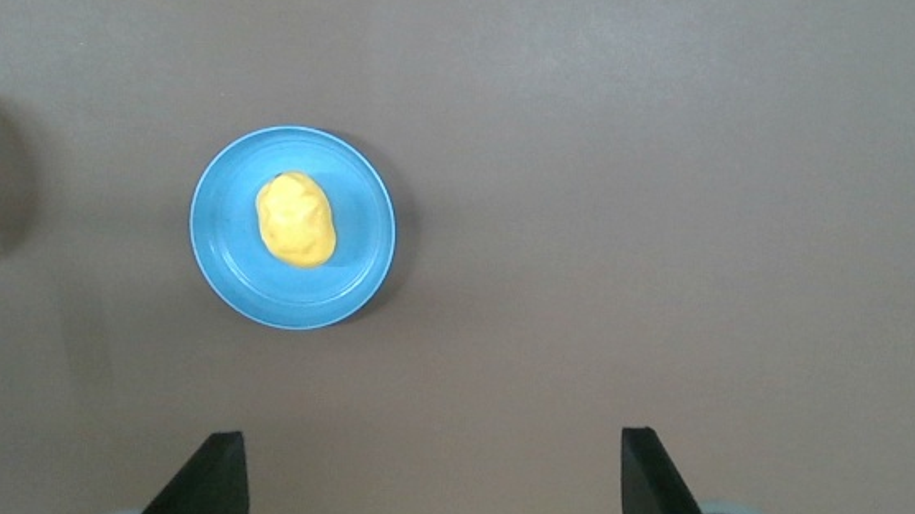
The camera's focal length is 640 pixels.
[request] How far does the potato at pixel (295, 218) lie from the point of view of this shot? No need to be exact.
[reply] 57 cm
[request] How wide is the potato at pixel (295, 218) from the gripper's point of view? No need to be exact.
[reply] 7 cm
